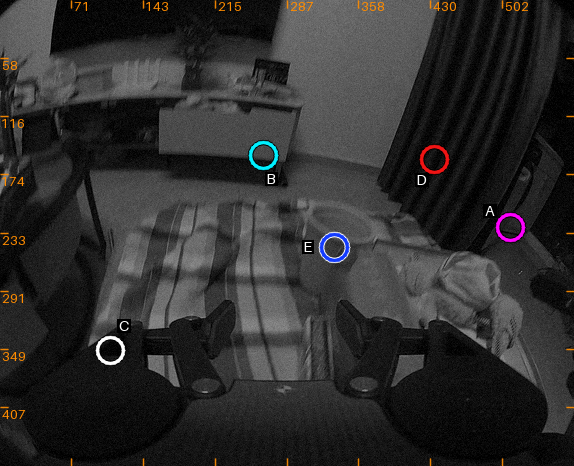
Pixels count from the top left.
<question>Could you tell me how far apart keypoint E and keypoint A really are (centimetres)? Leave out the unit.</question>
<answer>245.4</answer>
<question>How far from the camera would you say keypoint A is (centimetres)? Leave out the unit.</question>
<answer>175.5</answer>
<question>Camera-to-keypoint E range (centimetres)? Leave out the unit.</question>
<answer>30.1</answer>
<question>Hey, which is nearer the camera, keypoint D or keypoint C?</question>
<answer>keypoint C</answer>
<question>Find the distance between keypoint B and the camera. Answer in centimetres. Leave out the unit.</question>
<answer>121.2</answer>
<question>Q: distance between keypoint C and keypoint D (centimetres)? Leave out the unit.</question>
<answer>151.1</answer>
